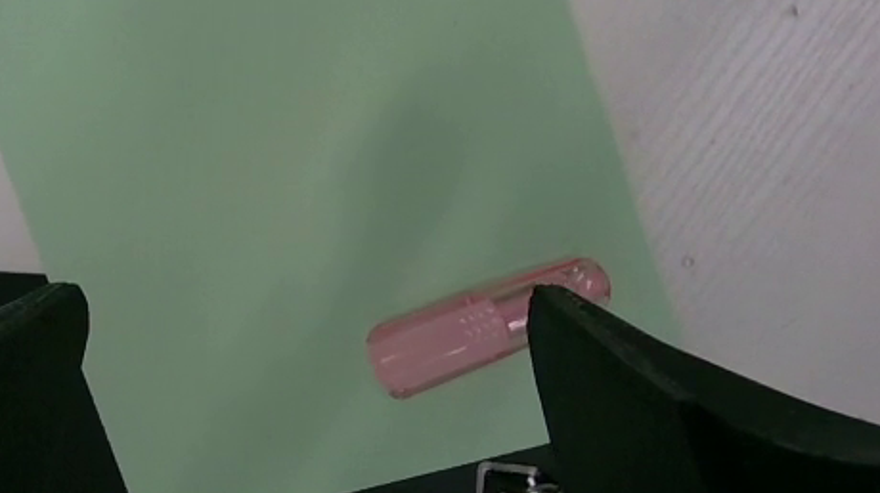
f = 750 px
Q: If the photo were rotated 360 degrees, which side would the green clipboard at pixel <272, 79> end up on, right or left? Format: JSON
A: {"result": "left"}
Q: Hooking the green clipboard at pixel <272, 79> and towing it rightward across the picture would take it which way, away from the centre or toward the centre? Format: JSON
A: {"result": "toward the centre"}
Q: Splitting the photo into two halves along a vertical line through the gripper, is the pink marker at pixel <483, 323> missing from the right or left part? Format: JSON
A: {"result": "left"}
